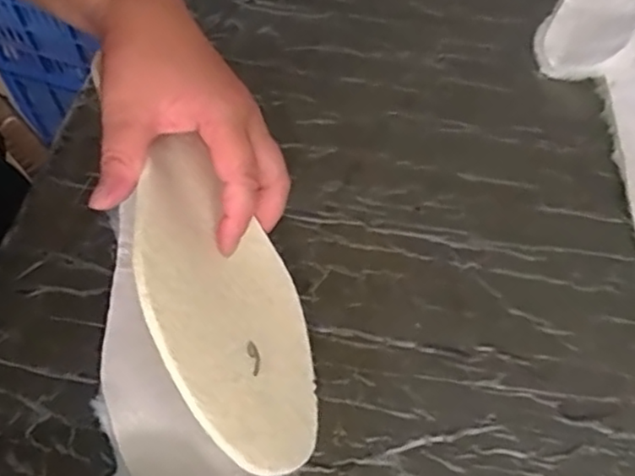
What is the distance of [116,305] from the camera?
375 mm

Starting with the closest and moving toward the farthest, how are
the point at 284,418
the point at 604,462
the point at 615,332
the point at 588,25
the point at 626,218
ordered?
the point at 284,418, the point at 604,462, the point at 615,332, the point at 626,218, the point at 588,25

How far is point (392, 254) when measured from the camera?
41.9cm

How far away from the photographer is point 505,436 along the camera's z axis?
1.168 ft

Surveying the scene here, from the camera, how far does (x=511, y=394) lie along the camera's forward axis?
0.370 m

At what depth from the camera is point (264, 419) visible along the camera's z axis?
301 mm

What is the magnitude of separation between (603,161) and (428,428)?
239 mm

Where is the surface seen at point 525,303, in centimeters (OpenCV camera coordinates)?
(13.1, 4.1, 39.9)

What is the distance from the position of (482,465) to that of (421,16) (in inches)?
14.36

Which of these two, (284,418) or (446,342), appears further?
(446,342)

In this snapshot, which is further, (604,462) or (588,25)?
(588,25)

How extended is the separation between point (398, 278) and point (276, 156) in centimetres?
11.7

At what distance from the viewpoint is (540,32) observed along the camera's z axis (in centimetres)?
51.6

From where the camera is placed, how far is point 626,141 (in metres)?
0.453

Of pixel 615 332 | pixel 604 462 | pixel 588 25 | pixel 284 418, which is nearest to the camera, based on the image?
pixel 284 418

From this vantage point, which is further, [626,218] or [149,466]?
[626,218]

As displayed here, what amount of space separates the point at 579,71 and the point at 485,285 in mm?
198

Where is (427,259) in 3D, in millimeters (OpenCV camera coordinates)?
(72, 14, 417)

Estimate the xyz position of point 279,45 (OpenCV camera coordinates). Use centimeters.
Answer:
(-3.1, -15.7, 52.4)

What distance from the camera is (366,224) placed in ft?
1.414

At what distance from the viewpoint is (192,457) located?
0.325 meters

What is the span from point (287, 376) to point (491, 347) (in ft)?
0.443

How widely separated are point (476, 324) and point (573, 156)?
6.21 inches
